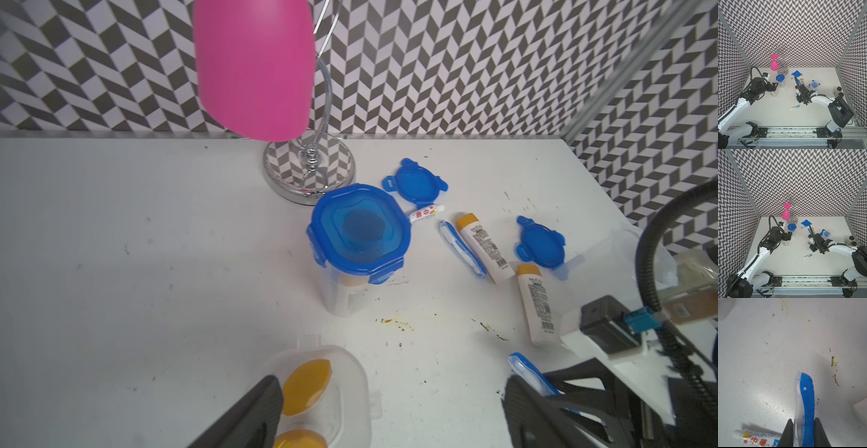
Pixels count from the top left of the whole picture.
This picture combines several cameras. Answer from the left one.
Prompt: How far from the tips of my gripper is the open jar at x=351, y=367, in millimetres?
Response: 219

